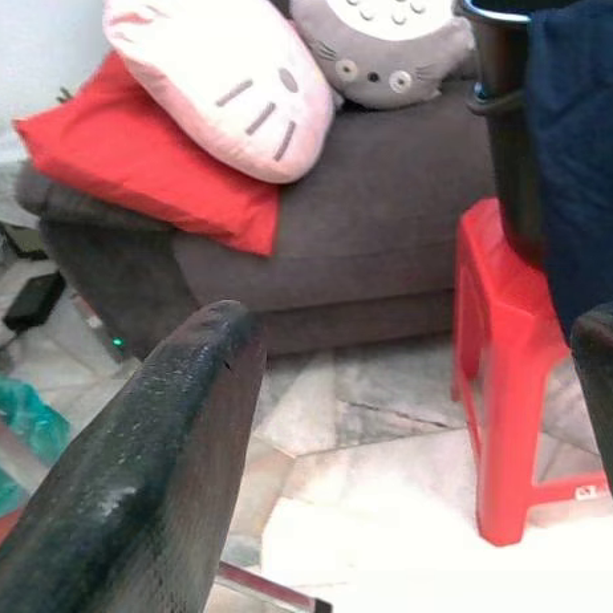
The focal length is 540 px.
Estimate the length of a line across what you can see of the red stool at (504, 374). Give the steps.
Physical size ≈ 41.2 cm
Edge pixels: (460, 220), (541, 502)
Size in pixels = √((541 - 460)² + (502 - 220)²) = 293 px
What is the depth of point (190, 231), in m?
0.82
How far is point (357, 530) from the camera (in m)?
0.88
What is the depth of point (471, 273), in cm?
71.8
